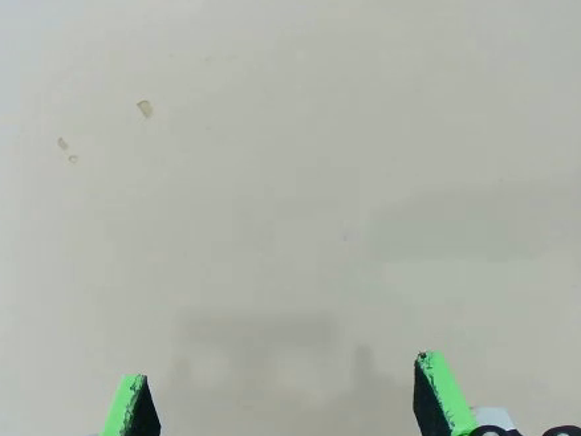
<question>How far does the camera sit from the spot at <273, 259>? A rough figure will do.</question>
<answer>Depth: 25 cm.</answer>
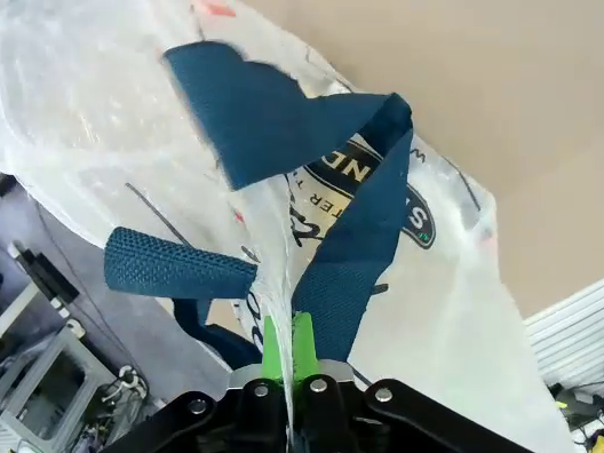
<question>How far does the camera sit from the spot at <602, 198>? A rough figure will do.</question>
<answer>Depth: 41 cm.</answer>
